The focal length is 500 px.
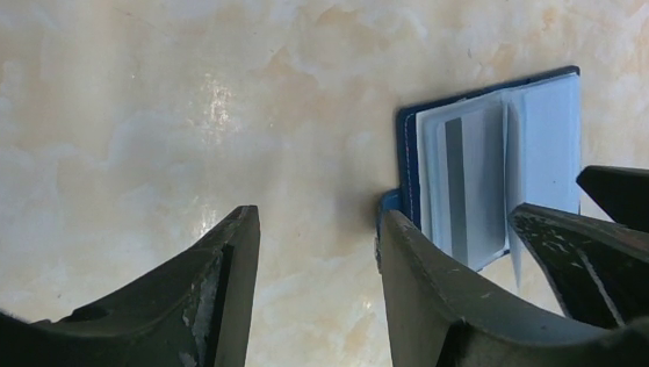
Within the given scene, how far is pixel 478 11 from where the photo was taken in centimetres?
25.9

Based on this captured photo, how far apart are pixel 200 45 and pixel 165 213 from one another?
63 mm

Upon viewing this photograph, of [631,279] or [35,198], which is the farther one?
[631,279]

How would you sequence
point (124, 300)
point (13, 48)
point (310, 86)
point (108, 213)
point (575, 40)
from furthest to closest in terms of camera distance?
point (575, 40), point (310, 86), point (108, 213), point (13, 48), point (124, 300)

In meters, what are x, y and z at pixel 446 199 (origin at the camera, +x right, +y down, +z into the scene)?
(0.061, 0.008, 0.255)

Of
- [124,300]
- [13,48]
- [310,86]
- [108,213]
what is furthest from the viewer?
[310,86]

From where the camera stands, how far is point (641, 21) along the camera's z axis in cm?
35.7

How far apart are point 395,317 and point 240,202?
0.10 meters

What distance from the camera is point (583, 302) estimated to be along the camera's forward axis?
20.9cm

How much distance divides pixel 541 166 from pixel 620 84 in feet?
0.38

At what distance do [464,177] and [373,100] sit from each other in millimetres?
68

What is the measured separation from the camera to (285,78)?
0.20m

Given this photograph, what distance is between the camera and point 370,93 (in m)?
0.23

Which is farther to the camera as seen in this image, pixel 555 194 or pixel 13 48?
pixel 555 194

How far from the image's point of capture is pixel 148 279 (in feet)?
0.30

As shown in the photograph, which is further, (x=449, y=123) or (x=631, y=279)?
(x=449, y=123)

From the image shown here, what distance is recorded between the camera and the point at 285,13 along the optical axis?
196 mm

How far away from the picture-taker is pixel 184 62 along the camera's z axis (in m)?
0.18

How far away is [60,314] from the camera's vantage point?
0.562 feet

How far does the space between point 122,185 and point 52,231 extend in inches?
1.04

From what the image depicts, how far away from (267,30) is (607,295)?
0.547 ft

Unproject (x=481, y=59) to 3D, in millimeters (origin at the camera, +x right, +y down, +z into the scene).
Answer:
(84, -66, 267)

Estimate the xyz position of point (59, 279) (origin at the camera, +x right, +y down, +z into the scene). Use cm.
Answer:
(-9.0, 3.2, 16.9)
